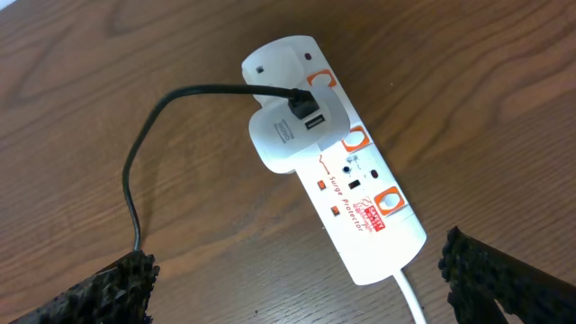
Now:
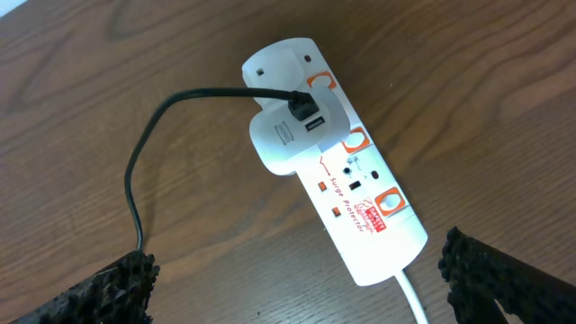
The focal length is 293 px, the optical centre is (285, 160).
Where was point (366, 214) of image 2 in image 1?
[365, 213]
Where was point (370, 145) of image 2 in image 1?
[370, 144]
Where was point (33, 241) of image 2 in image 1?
[30, 238]
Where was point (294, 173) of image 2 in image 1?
[293, 171]
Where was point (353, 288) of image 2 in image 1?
[351, 287]
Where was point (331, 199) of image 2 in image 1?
[330, 198]
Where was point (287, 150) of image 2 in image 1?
[286, 149]
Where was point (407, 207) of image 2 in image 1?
[406, 206]
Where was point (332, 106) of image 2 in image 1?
[332, 105]
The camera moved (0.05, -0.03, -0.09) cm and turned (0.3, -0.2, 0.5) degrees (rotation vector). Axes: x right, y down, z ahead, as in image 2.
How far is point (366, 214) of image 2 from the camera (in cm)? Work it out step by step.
Same point in image 1: (365, 213)
Lens distortion: small
Without the rotation = (365, 213) rotated by (-0.3, 0.2, -0.5) degrees = (367, 214)
Disparity in x = 367 - 366 = 1 px, too small to triangulate
Depth ≈ 22.1 cm
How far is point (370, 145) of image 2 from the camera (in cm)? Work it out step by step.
Same point in image 1: (370, 144)
Lens distortion: small
Without the rotation = (370, 144) rotated by (-0.3, 0.2, -0.5) degrees = (371, 145)
Disparity in x = 371 - 370 = 1 px, too small to triangulate
Depth ≈ 23.1 cm
